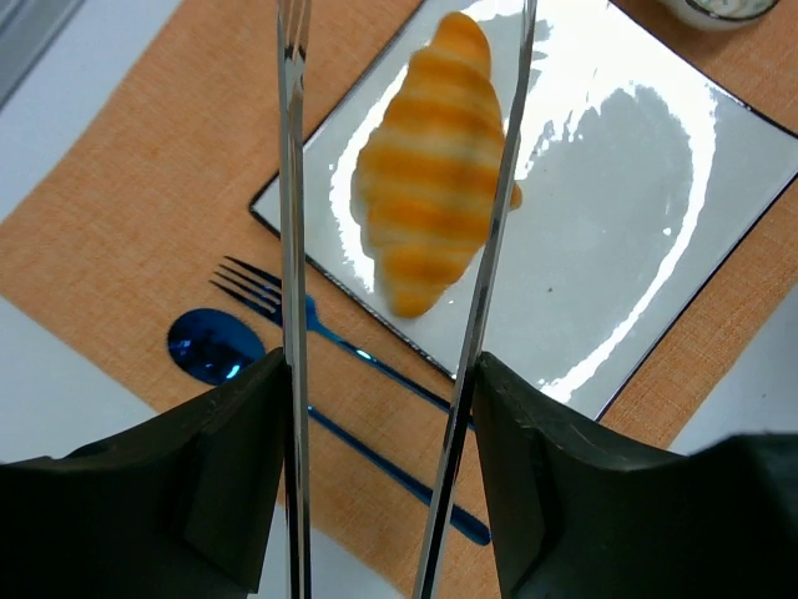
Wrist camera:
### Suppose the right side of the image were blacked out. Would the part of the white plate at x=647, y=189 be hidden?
Yes.

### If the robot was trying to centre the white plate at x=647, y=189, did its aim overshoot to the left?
Yes.

